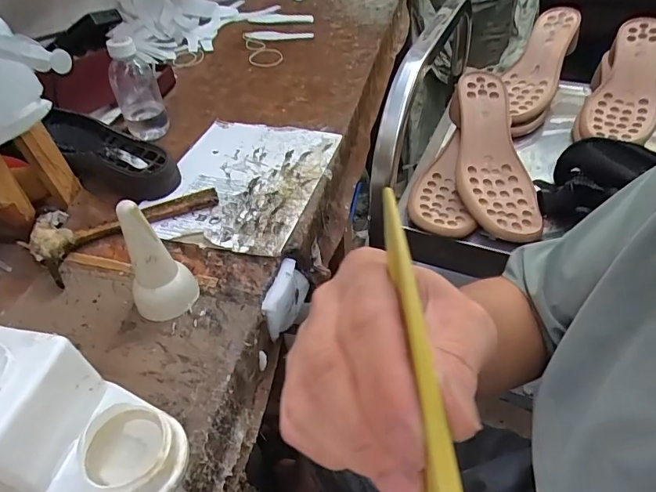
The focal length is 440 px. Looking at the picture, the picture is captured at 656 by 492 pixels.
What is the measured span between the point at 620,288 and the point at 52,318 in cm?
55.6

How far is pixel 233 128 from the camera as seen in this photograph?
78.4cm

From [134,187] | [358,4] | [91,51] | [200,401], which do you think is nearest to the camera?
[200,401]

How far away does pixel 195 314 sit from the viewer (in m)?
0.50

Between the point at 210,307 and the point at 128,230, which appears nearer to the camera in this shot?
the point at 128,230

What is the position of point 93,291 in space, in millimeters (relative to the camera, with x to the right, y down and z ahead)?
(-285, 55, 539)

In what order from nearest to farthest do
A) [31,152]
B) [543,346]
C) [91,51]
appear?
1. [543,346]
2. [31,152]
3. [91,51]

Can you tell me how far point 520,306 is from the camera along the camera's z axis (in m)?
0.34

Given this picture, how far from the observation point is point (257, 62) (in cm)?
100.0

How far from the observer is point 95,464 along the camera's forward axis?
1.213 feet

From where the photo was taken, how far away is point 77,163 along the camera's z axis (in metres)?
0.65

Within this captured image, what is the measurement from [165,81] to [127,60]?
21.5cm

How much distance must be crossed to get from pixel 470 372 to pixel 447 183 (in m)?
0.46

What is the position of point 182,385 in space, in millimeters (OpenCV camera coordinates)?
(-145, 139, 442)

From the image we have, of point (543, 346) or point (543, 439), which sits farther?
point (543, 346)

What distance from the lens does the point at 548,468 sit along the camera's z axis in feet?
0.95

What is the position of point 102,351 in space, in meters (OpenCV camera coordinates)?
(-0.242, 0.113, 0.475)

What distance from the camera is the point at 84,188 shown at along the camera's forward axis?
0.66m

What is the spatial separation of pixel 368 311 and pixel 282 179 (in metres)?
0.55

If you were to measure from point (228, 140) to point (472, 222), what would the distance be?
1.428ft

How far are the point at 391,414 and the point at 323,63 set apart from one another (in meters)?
0.90

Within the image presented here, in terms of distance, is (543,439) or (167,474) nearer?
(543,439)

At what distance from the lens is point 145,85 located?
748 mm
